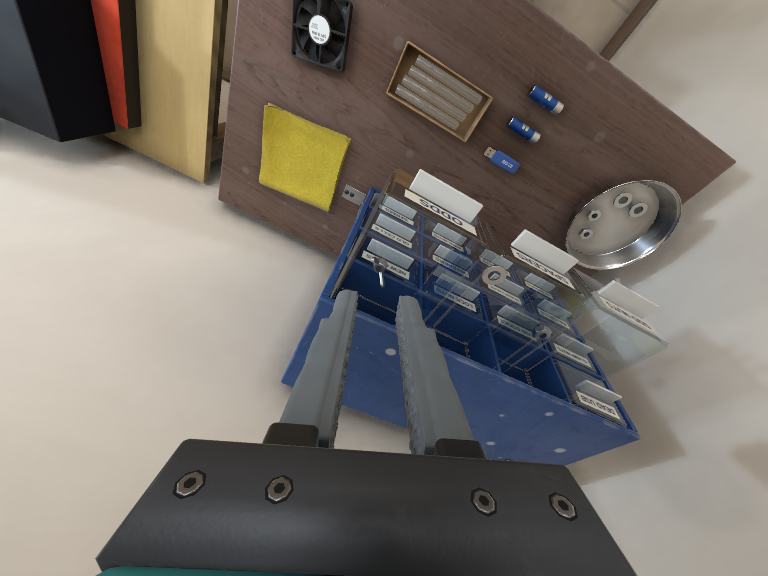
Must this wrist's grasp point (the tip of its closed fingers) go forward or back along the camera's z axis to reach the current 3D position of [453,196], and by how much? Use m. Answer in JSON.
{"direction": "forward", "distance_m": 0.042}

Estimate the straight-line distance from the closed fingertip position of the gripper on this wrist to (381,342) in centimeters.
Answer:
11.0

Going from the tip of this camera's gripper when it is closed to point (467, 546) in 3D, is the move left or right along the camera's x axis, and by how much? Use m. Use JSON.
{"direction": "right", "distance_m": 0.017}

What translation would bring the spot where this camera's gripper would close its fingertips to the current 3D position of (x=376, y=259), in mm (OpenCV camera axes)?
(-3, -40, 113)

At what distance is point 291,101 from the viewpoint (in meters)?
0.41

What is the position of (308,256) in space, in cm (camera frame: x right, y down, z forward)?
(-15.1, -6.3, 55.7)

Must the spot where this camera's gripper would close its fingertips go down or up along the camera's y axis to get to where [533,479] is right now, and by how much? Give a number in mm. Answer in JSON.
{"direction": "down", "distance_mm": 28}

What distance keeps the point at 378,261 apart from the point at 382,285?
0.03 m

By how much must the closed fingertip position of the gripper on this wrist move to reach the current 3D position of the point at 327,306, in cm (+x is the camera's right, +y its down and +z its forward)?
(-4.6, 0.6, 8.1)

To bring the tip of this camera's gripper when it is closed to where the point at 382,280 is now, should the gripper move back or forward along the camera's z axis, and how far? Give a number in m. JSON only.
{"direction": "forward", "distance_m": 0.124}

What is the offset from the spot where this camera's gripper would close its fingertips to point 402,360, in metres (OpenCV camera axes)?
(0.013, 0.022, -0.041)

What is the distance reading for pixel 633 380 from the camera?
443 millimetres

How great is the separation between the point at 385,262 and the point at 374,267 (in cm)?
1.3

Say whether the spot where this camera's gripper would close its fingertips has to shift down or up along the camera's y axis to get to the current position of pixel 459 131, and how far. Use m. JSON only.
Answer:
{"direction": "up", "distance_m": 0.242}

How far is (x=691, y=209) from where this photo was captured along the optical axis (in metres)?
0.47

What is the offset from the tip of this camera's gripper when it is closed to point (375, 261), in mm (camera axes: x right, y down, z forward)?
(-4, -37, 108)

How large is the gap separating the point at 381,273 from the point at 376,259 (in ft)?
0.06

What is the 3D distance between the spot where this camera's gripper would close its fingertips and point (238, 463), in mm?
120

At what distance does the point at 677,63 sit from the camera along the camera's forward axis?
627 mm

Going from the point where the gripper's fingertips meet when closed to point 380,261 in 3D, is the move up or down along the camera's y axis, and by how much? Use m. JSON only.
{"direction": "up", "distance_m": 0.038}
